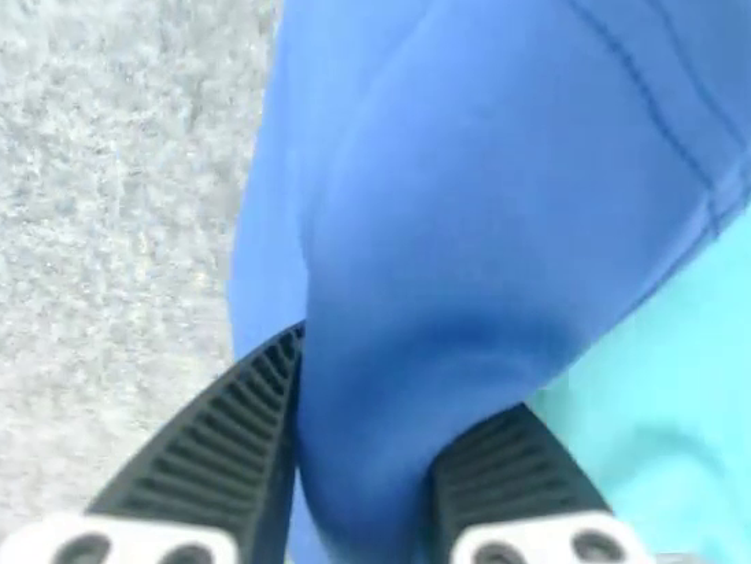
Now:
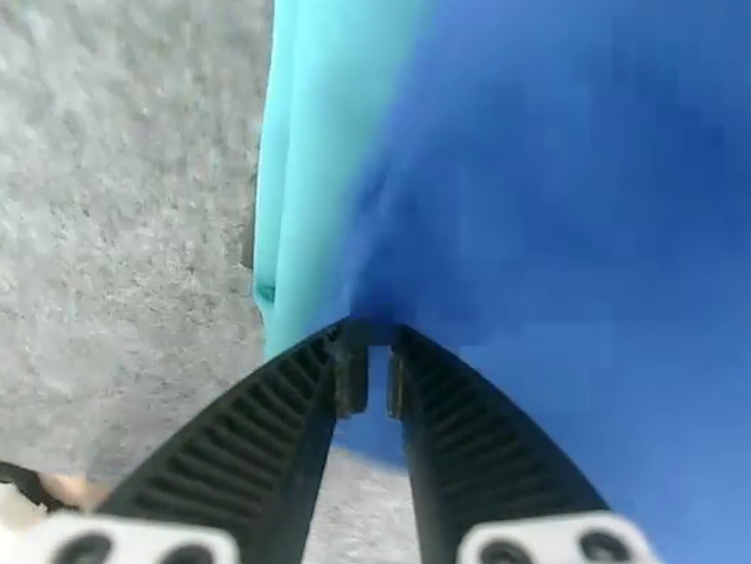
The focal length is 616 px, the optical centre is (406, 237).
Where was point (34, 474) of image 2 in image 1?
out of view
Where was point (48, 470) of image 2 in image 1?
out of view
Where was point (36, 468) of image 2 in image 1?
out of view
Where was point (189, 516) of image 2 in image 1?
on the gripper
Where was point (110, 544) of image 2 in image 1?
on the gripper
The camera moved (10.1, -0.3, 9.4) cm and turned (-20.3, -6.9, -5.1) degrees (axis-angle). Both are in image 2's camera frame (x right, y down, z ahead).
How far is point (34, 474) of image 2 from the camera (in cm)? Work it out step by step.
Match in image 1: out of view, so can't triangulate
Depth by eye ~ 25.3 cm
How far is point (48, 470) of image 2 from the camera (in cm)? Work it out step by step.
Match in image 1: out of view, so can't triangulate
Depth by eye ~ 24.0 cm
